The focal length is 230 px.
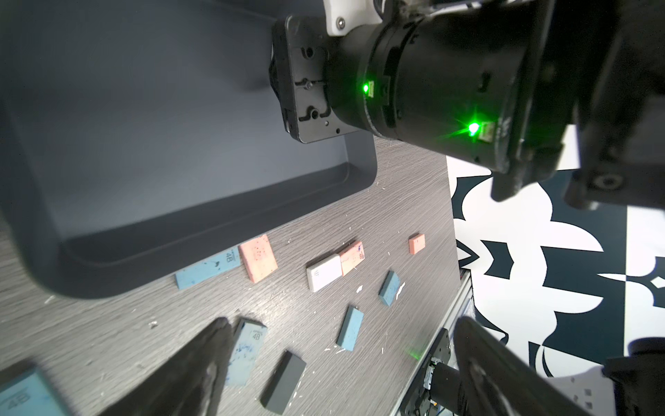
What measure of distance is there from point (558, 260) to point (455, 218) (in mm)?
231

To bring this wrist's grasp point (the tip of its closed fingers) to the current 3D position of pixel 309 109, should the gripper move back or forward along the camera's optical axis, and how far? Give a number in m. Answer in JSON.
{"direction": "forward", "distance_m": 0.041}

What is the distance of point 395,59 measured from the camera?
95 mm

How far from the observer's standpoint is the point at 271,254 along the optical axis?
217 millimetres

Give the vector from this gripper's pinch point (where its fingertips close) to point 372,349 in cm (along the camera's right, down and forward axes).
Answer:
(5.0, 15.6, 24.7)

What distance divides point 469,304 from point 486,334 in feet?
2.317

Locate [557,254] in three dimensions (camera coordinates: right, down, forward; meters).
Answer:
(0.502, 0.118, 0.532)

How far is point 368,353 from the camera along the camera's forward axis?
13.21 inches

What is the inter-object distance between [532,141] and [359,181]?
21.5cm

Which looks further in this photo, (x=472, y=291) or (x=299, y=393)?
(x=472, y=291)

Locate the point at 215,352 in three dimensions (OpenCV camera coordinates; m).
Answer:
(-0.045, 0.052, 0.085)

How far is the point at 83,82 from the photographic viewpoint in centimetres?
13.7

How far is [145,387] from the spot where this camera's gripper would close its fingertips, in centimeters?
6.2

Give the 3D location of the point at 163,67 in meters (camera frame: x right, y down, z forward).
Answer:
(-0.125, -0.088, 0.165)

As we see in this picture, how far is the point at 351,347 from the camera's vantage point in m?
0.295

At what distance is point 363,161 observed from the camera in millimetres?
295

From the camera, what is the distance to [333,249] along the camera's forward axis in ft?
0.944

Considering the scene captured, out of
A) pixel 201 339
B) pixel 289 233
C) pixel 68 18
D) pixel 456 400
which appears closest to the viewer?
pixel 201 339

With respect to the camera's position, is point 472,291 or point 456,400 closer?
point 456,400

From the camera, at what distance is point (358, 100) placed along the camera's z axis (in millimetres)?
112

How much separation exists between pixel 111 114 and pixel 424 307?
0.522m

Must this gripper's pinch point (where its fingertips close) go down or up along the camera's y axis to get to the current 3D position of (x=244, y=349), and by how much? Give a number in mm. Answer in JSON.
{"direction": "down", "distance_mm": 68}

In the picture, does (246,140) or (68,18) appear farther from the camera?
(246,140)

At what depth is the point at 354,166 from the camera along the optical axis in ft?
0.995

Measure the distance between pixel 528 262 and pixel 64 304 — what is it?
0.771m

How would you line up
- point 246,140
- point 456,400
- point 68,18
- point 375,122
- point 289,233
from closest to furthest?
point 375,122
point 68,18
point 246,140
point 289,233
point 456,400
